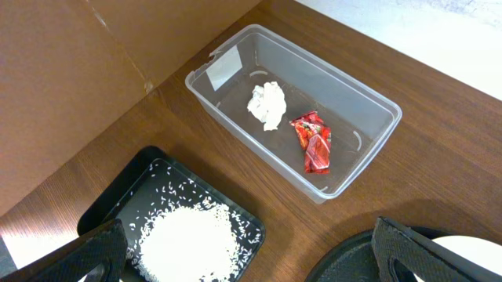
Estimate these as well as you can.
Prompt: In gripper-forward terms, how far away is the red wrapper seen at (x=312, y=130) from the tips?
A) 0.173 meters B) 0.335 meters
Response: B)

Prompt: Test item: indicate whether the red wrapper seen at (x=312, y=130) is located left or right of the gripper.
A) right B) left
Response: A)

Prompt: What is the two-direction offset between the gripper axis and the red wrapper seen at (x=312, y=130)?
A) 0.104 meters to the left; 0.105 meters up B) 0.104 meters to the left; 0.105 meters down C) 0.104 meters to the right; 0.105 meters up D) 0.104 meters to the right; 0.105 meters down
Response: D)

